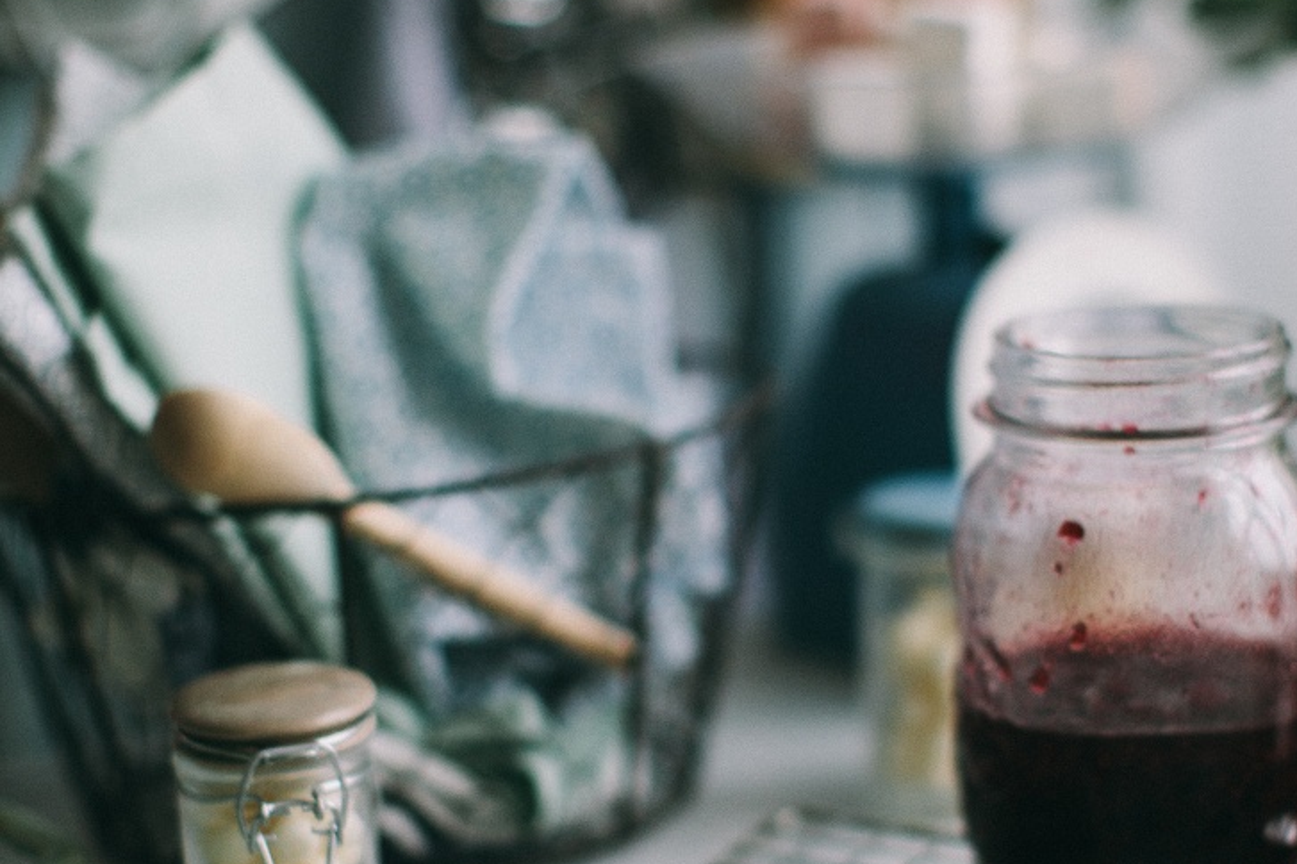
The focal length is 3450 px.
(1) How long is the wooden jar lid at (272, 704) in actual size? In centimeters, please.
Solution: 4.3
